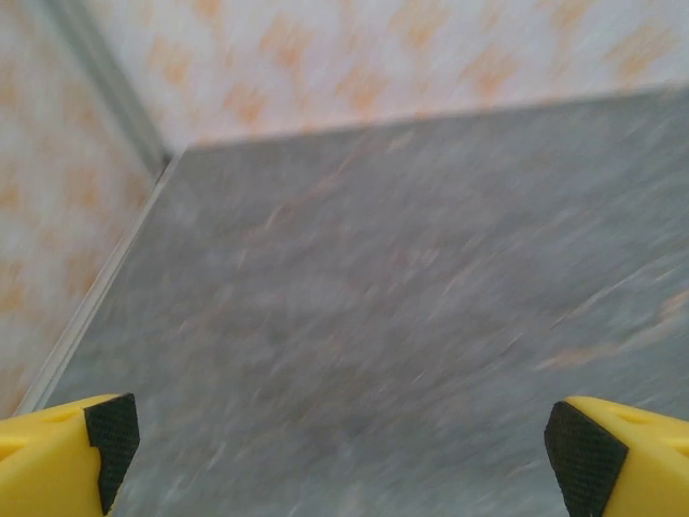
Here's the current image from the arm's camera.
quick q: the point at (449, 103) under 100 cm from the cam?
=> yes
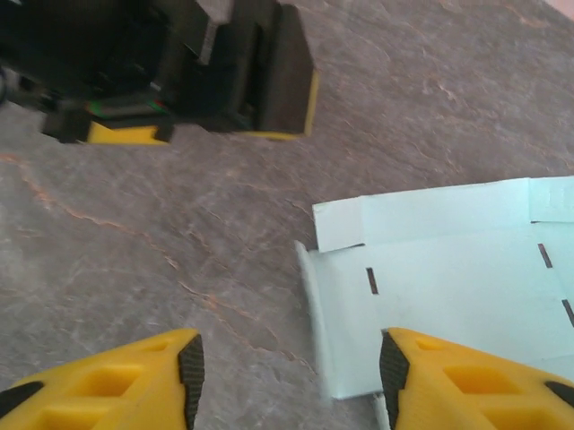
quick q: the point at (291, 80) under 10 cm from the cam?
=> no
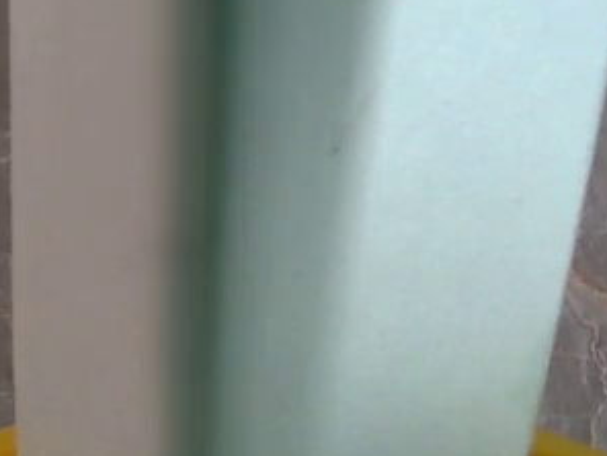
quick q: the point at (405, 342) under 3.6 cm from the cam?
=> no
